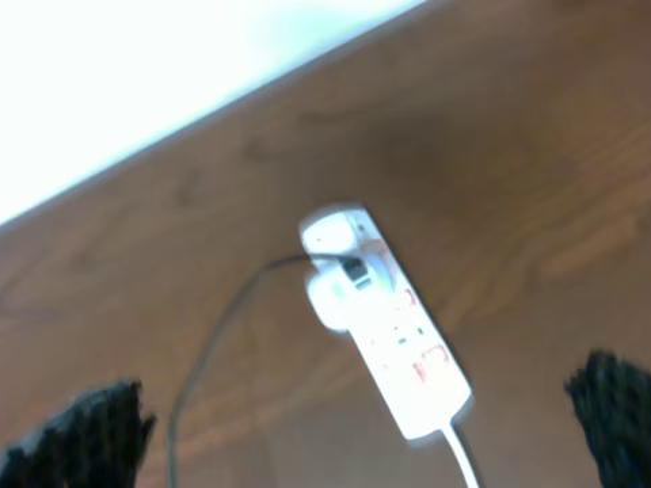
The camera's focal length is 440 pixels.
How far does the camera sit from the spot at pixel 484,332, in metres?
~0.382m
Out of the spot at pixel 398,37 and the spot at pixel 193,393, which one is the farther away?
The spot at pixel 398,37
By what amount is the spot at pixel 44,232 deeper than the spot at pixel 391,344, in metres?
~0.160m
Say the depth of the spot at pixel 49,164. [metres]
~0.505m
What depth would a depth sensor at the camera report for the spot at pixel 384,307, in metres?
~0.383m
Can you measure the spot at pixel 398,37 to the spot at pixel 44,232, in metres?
~0.477m
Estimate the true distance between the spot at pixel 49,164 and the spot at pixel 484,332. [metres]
~0.498m
